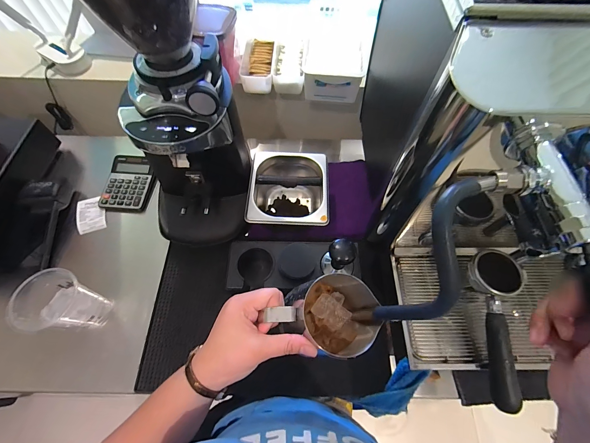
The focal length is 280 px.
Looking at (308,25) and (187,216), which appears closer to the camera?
(187,216)

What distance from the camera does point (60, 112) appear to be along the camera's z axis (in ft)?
2.508

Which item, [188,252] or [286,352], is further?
[188,252]

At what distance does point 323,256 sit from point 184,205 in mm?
290

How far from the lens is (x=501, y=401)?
1.218ft

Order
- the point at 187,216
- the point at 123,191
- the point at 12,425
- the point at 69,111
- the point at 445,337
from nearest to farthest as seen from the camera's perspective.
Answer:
the point at 445,337, the point at 187,216, the point at 123,191, the point at 69,111, the point at 12,425

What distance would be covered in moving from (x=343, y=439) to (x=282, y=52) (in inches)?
31.56

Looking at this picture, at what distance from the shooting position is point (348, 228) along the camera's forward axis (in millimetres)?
635

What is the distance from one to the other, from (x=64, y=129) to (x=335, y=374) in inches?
37.82

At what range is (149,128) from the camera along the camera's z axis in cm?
41.6

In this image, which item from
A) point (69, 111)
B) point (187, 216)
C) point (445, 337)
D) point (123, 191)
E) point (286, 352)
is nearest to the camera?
point (286, 352)

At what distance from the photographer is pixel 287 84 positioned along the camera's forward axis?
666mm

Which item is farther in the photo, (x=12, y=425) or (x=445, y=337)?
(x=12, y=425)

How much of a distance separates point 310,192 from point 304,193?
15mm

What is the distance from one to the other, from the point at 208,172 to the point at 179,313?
0.286 m

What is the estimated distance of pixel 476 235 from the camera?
502 mm

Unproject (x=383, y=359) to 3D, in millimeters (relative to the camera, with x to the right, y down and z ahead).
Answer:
(157, 245, 490)

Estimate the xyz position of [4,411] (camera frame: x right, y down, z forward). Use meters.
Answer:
(-1.189, 0.780, 1.130)

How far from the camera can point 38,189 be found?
610 mm

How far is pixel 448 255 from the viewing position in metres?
0.201

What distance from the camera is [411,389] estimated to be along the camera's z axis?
412 millimetres

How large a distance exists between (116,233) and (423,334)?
1.714 m

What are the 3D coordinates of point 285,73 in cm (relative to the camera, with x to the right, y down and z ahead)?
(-2.4, -36.4, 68.2)
